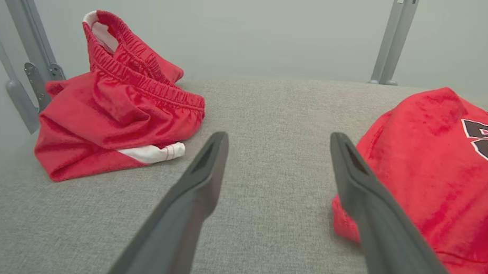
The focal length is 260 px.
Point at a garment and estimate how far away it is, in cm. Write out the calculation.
Pixel: (119, 117)
Edges: (83, 175), (153, 51)
Span in pixels = √((153 - 83)² + (175 - 51)²) = 142 px
Actual span ≈ 14.0 cm
Distance = focal length × actual span / span in pixels = 260 × 14.0 / 142 = 25.6 cm
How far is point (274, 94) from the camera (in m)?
0.380
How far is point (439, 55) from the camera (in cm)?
75.6
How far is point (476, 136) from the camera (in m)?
0.291
